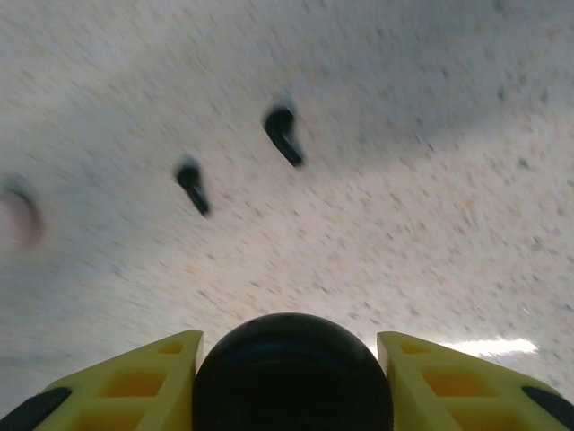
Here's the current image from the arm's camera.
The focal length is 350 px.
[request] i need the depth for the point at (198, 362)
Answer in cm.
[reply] 8.1 centimetres from the camera.
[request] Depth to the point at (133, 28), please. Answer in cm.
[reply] 20.9 centimetres from the camera.
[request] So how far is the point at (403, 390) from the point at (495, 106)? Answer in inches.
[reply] It comes to 5.3 inches.
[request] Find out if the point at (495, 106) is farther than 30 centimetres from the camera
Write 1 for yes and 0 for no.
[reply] 0
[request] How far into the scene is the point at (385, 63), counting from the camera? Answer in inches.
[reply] The depth is 6.5 inches.
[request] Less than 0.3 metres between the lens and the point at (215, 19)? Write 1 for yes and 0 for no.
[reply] 1
